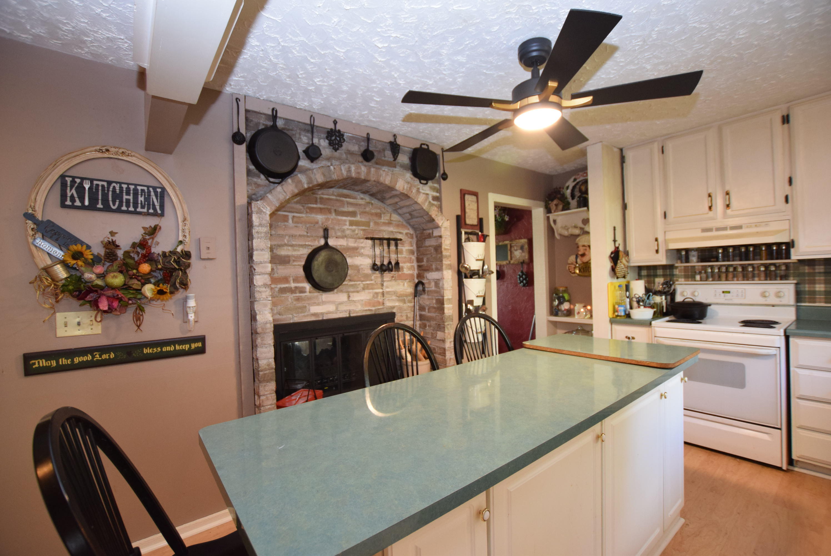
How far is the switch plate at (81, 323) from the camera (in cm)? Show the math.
Endpoints: (56, 325), (101, 323)
Real span ≈ 21.1 cm
Span in pixels = sqrt((101 - 56)^2 + (325 - 323)^2) = 45 px
Focal length ≈ 350 px
Depth = focal length * real span / span in pixels = 350 * 21.1 / 45 = 164.1 cm
